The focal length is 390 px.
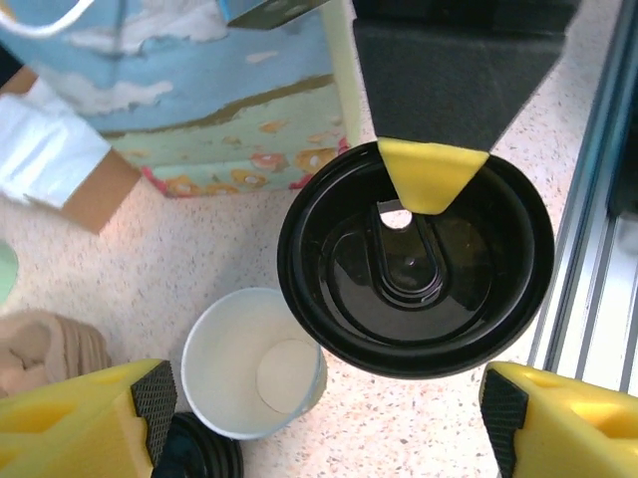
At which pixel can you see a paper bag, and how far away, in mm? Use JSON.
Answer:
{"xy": [199, 90], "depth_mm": 269}

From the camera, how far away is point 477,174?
136mm

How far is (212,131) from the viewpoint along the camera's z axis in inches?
12.42

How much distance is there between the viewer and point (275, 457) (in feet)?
1.003

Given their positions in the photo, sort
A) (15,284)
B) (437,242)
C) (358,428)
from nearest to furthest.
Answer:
(437,242) < (358,428) < (15,284)

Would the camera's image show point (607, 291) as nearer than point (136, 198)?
Yes

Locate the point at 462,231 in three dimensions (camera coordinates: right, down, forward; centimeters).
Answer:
(5.4, -0.3, 14.5)

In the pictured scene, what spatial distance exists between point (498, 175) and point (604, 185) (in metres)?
0.302

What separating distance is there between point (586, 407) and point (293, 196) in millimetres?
354

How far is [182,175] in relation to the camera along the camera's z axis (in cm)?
38.8

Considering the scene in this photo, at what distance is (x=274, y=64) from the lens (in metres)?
0.255

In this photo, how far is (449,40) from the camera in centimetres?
10.7

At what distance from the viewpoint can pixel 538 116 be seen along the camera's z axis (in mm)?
397

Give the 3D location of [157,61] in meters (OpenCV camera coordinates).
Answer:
(-0.102, -0.111, 0.242)

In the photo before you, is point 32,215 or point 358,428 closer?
point 358,428

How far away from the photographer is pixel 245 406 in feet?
0.897

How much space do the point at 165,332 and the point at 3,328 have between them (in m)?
0.123

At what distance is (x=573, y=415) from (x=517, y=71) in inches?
3.38
